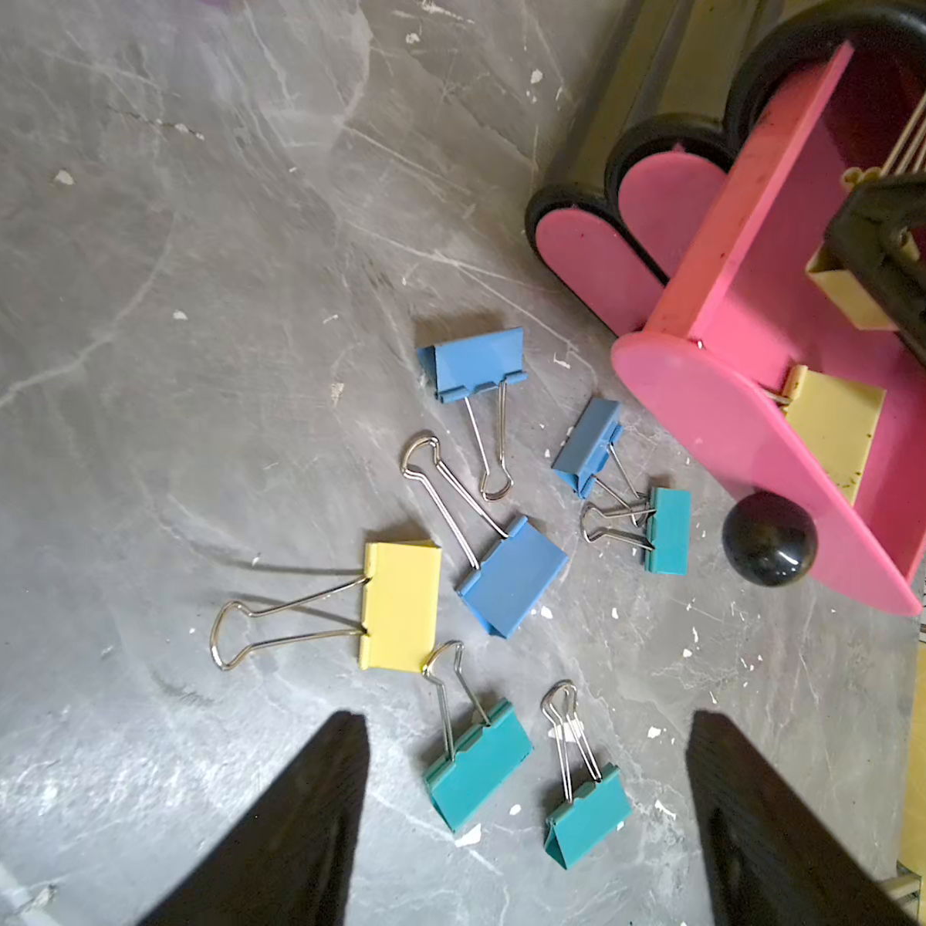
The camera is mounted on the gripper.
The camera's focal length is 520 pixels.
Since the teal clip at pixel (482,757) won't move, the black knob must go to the left in the image to meet it.
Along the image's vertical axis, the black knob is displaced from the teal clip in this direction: up.
